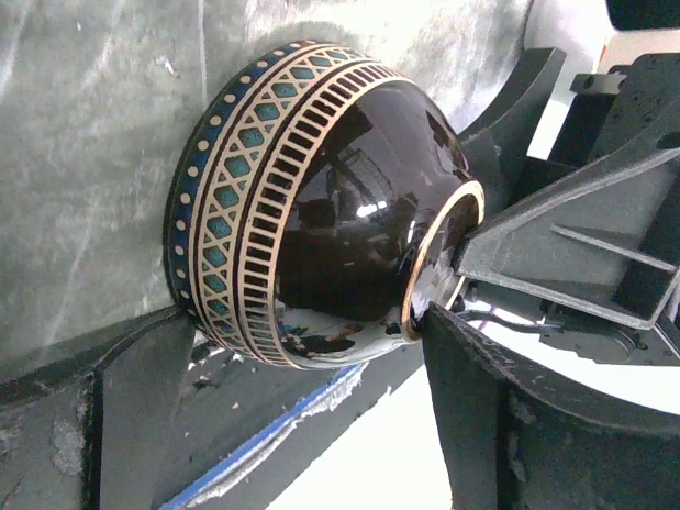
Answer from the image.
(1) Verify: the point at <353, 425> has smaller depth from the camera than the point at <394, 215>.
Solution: no
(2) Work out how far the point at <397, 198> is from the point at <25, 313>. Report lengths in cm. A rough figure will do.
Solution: 9 centimeters
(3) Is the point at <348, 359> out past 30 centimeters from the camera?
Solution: no
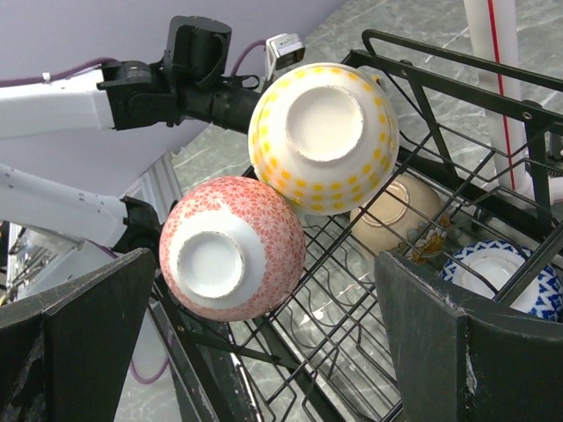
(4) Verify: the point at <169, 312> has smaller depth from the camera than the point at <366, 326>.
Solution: yes
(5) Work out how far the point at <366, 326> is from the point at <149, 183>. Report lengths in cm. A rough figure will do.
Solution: 58 centimeters
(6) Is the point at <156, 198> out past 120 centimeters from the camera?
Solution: no
